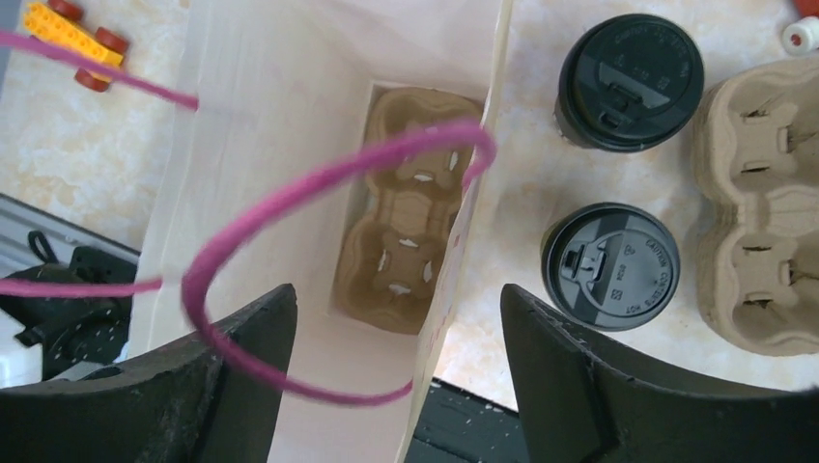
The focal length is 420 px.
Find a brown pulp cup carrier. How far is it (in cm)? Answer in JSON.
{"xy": [757, 116], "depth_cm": 32.9}
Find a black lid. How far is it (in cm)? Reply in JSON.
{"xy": [609, 267], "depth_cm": 28.0}
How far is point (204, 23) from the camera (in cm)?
15.1
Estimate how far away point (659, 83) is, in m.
0.27
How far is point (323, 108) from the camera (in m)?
0.28
